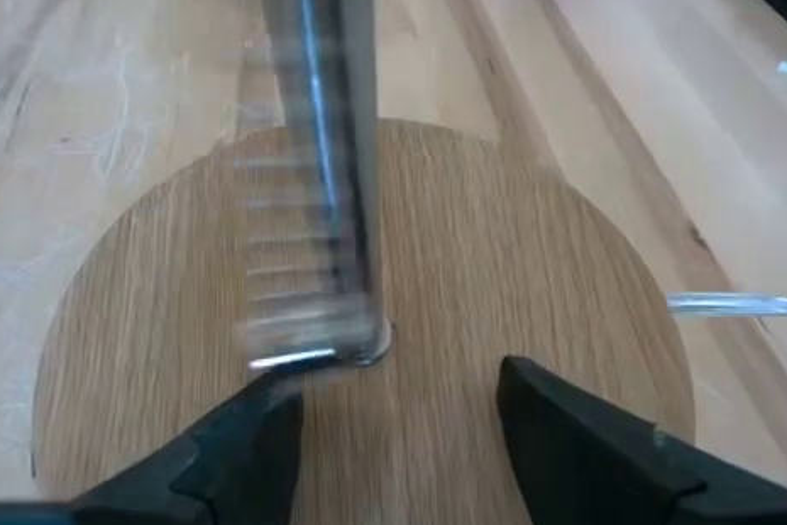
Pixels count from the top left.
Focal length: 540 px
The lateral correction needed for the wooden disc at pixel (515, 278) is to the right.
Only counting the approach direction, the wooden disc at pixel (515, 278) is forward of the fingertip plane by 3.3 cm.
